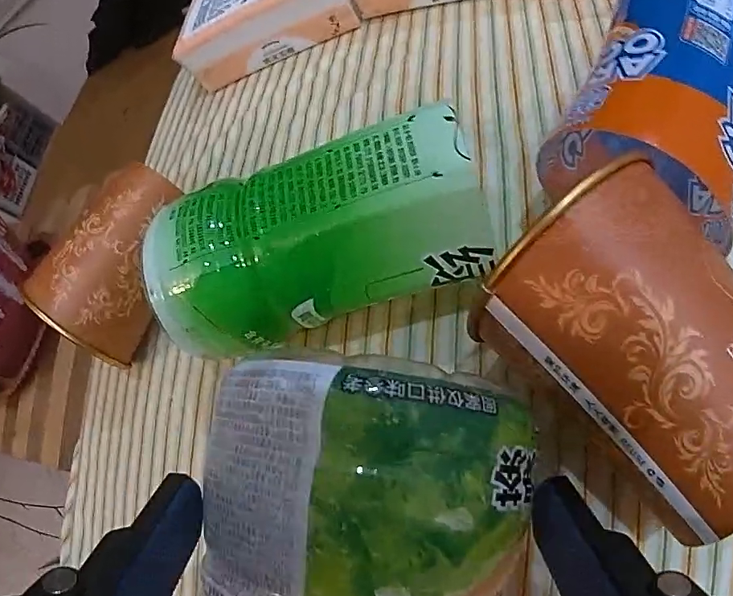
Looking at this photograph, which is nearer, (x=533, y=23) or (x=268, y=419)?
(x=268, y=419)

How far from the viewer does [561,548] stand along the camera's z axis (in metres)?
0.090

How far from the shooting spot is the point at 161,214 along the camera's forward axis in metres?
0.172

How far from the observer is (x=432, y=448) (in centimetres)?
9.0

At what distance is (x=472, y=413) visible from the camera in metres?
0.096

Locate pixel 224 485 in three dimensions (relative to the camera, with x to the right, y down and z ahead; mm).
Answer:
(-31, 40, 99)

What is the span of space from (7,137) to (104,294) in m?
2.580

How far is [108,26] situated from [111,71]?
14.7 centimetres

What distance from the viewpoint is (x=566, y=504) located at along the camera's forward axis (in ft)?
0.301

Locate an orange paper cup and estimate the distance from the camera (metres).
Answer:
[653, 353], 0.092 metres

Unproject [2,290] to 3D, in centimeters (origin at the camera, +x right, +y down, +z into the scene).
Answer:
(-26.3, -1.2, 28.8)

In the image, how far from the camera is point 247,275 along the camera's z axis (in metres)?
0.154

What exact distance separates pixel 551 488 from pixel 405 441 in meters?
0.039

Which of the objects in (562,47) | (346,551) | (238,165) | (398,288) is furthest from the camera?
(238,165)

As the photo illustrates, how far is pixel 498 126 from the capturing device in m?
0.207

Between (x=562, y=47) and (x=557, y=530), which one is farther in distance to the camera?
(x=562, y=47)

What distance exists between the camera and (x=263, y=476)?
0.302 ft

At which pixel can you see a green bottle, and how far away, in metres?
[315,232], 0.147 metres

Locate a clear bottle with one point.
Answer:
[363, 562]

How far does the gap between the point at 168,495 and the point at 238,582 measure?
24mm
